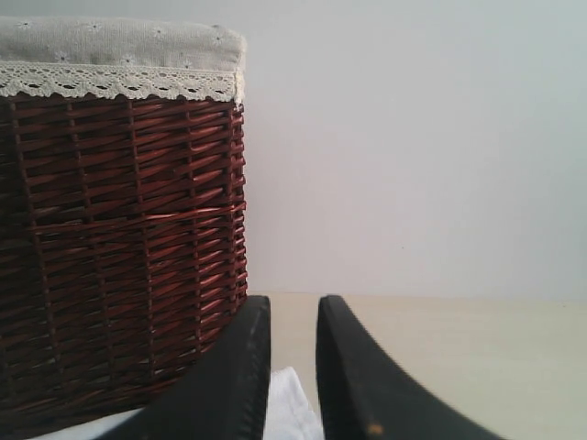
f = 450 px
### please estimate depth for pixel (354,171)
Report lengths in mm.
595 millimetres from the camera.

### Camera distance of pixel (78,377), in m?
The camera is 0.366 metres from pixel (78,377).

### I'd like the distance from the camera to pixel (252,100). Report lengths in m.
It's roughly 0.570 metres from the lens.

